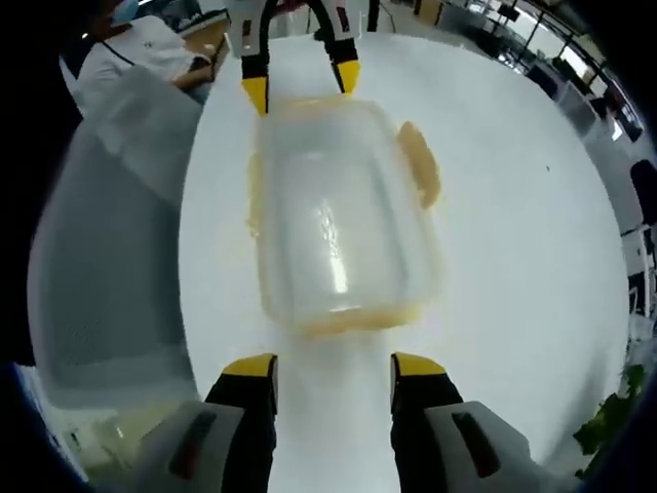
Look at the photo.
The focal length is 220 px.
Estimate the camera's range to the flared latch seen at 421,165.

roughly 219 mm

What is the depth value of pixel 306,147?

roughly 226 mm

Of pixel 232,182 and pixel 317,396, which lies nearer to the camera?

pixel 317,396

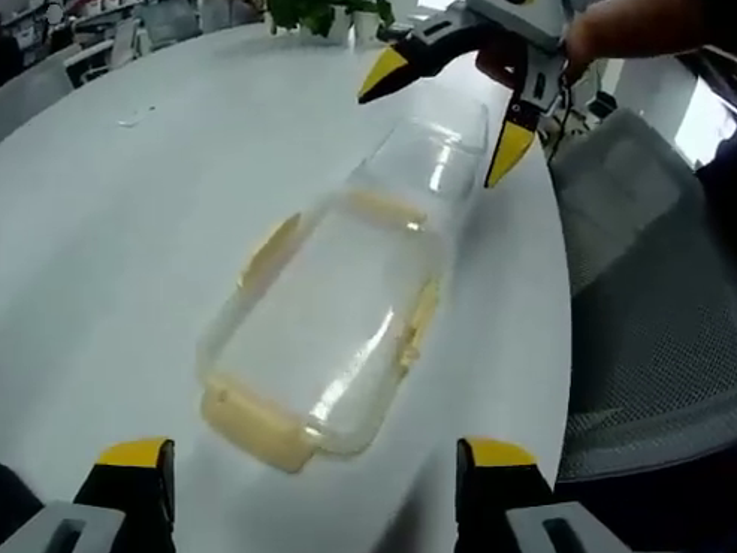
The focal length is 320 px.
Estimate the camera's range to the white table seen at 85,232.

roughly 200 mm

What is the depth value of pixel 459,118?

roughly 442 mm

Of pixel 320,332 and pixel 275,402, which lies nearer to the camera?

pixel 275,402

